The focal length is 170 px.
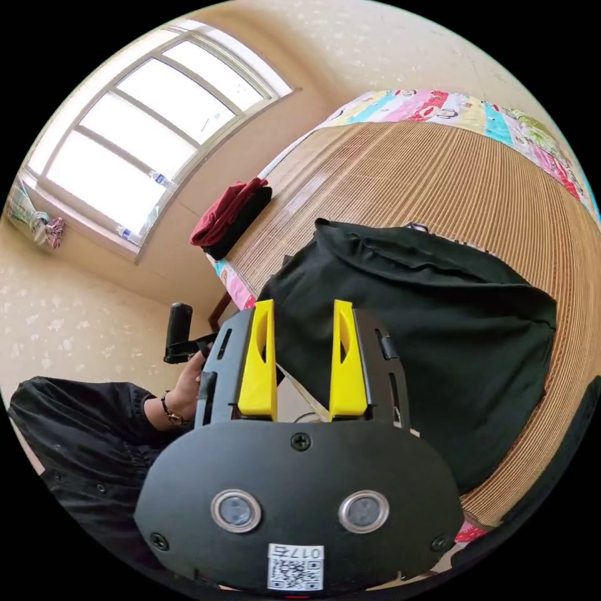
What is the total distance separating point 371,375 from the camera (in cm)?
7.0

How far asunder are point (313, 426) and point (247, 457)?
2.3 cm

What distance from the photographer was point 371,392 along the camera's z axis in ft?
0.21

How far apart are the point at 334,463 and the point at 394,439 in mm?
21

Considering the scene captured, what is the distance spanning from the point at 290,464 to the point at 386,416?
0.04 m

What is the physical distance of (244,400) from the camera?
0.06m

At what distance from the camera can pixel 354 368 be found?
7.3 centimetres

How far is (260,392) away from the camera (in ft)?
0.21

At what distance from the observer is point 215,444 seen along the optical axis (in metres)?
0.04

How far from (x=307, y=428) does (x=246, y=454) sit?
21 mm

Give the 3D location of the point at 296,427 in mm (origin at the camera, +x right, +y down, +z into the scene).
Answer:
(-1, 38, 48)

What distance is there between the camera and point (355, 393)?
0.06 m

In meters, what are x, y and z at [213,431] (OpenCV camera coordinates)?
(-0.028, 0.040, 0.044)

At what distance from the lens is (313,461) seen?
1.54 inches

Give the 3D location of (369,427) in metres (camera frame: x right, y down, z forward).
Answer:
(0.023, 0.039, 0.046)

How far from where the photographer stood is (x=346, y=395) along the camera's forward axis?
0.06m
